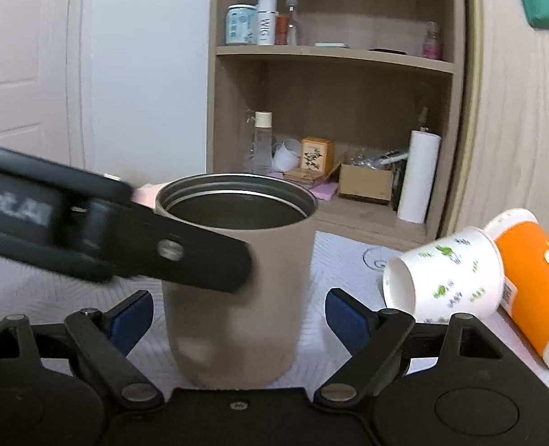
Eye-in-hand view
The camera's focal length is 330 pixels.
depth reading for pixel (x=99, y=81) (m)	1.17
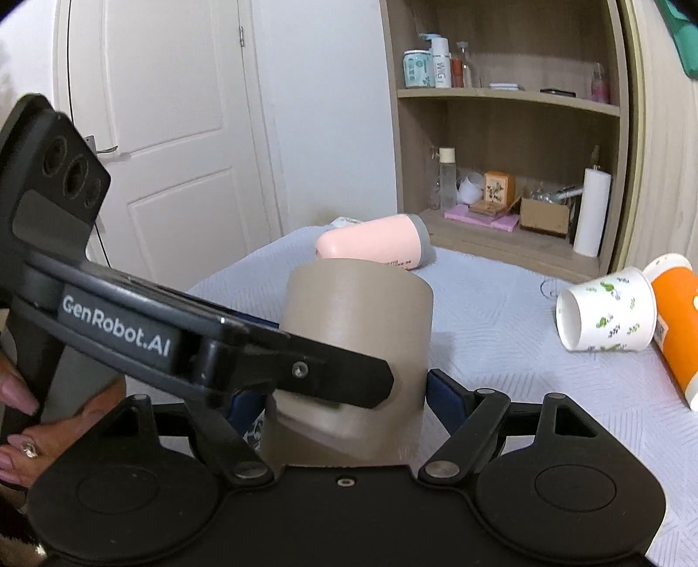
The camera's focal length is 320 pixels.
depth reading for pixel (x=150, y=97) (m)	0.87
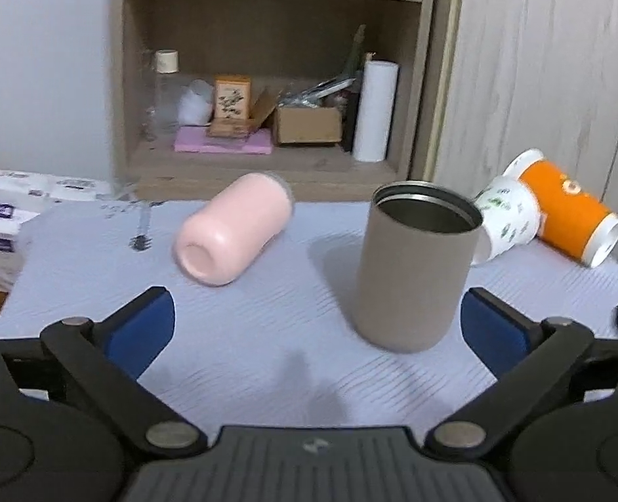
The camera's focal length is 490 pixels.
depth reading for pixel (x=144, y=146) (m)	0.83
